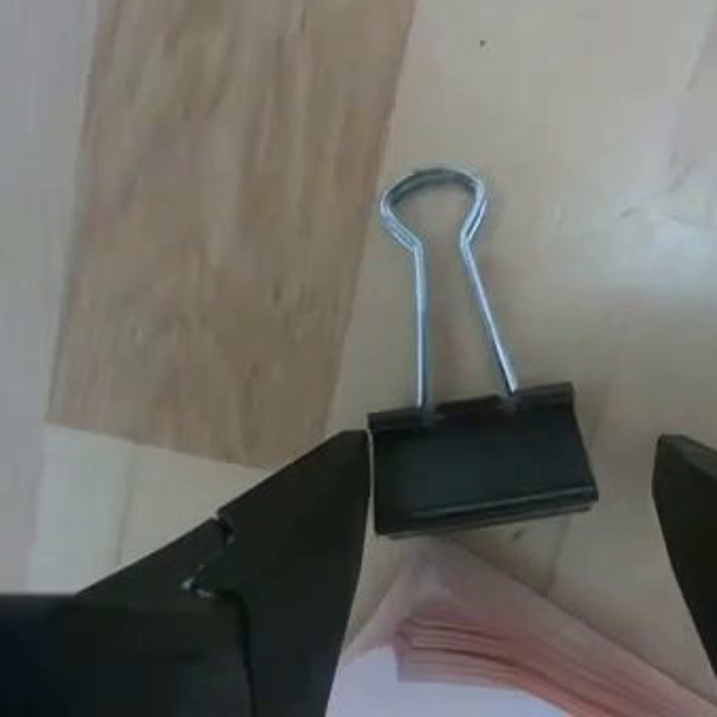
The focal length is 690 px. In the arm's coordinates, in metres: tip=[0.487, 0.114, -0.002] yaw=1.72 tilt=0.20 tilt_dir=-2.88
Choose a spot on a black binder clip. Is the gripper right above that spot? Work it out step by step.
Black binder clip: at (481, 460)
Where the gripper would land: (515, 459)
Error right in the picture ≈ -0.005 m
Error up in the picture ≈ 0.000 m
Picture right, in the arm's axes = (cos(yaw), sin(yaw)) = (cos(1.72), sin(1.72)) = (-0.149, 0.989)
Picture up, in the arm's axes = (-sin(yaw), cos(yaw)) = (-0.989, -0.149)
Move = error right × picture right + error up × picture up = -0.005 × (-0.149, 0.989) + 0.000 × (-0.989, -0.149) = (0.001, -0.005) m
Target = tip + move = (0.487, 0.114) + (0.001, -0.005) = (0.488, 0.109) m
Distance to move = √(0.001² + (-0.005)²) = 0.005 m
Lined up (within 0.02 m)? 0.005 < 0.02, so yes
